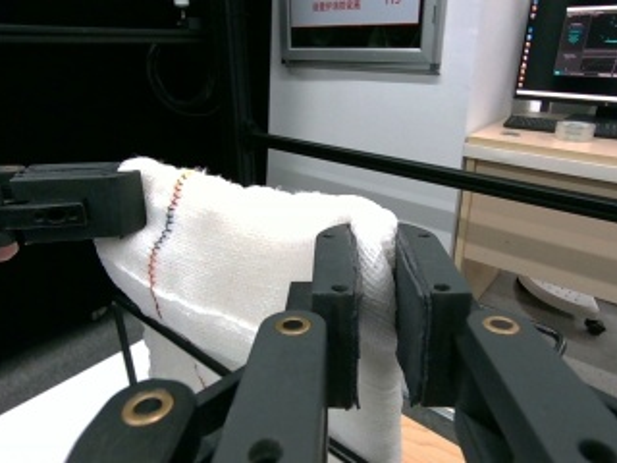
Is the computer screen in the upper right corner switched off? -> No, the screen is lit and showing something.
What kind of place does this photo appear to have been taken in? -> It appears to be an indoor lab or office workspace.
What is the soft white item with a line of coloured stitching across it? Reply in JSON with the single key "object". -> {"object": "towel"}
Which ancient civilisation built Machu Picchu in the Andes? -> Machu Picchu was built by the Inca civilisation.
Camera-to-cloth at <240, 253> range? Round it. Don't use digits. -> Sixteen centimetres
